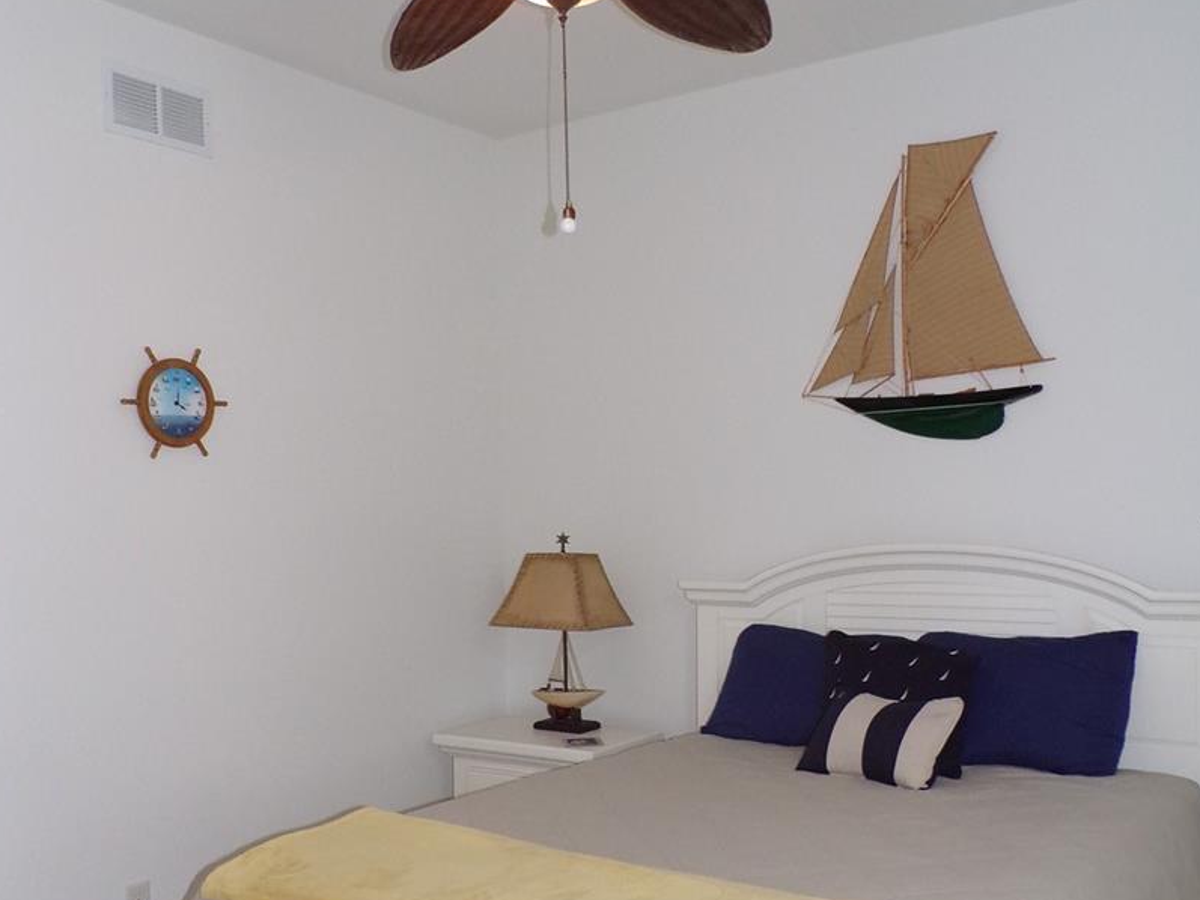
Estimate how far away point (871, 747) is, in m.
3.13
